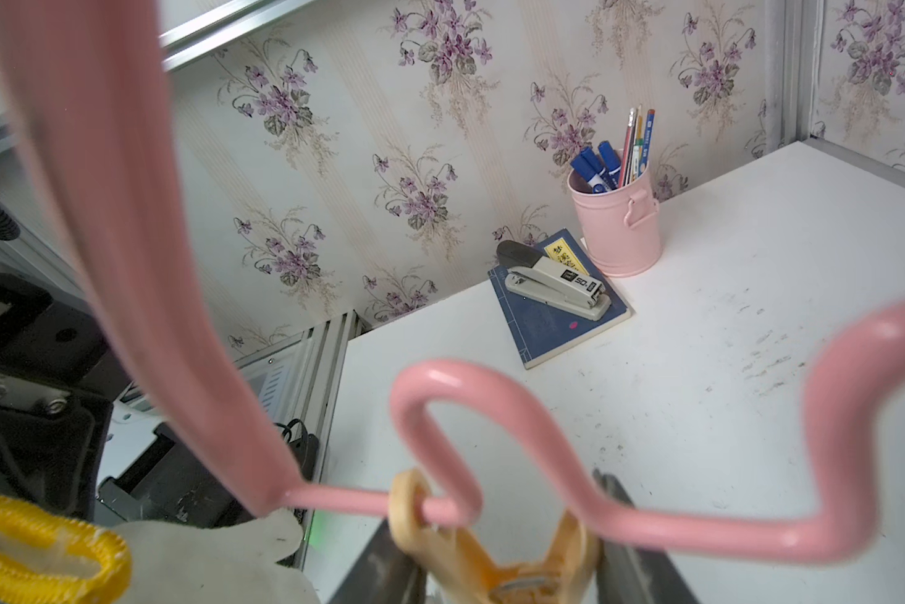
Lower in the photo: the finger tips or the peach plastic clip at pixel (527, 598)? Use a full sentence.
In the photo, the peach plastic clip at pixel (527, 598) appears lower than the finger tips.
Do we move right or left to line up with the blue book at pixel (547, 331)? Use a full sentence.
With the gripper as reference, the blue book at pixel (547, 331) sits to the right.
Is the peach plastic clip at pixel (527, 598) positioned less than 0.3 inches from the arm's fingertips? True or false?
false
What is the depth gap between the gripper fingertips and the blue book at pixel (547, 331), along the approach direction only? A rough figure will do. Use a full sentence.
Depth-wise, along the approach, the blue book at pixel (547, 331) lies in front of the fingers by 33 centimeters.
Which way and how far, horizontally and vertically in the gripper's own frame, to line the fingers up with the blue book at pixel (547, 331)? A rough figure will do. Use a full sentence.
To center the blue book at pixel (547, 331) on the tool axis, the gripper moves 5 centimeters right and 19 centimeters down.
